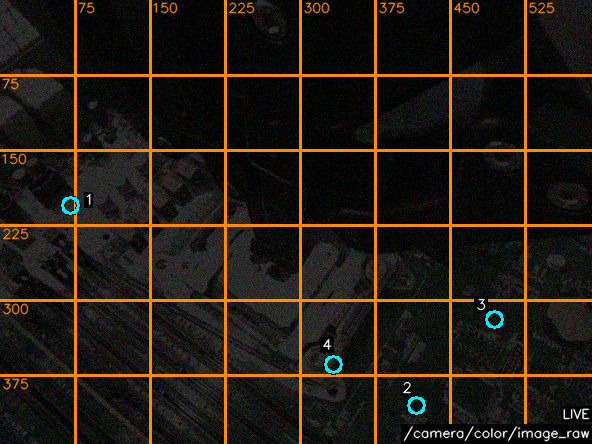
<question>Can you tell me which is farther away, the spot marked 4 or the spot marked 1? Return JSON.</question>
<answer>{"estimate": "spot marked 1"}</answer>
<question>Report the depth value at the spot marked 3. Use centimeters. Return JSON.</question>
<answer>{"estimate_cm": 19.1}</answer>
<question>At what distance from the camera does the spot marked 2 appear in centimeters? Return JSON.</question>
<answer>{"estimate_cm": 17.7}</answer>
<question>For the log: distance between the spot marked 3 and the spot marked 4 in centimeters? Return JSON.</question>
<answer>{"estimate_cm": 7.2}</answer>
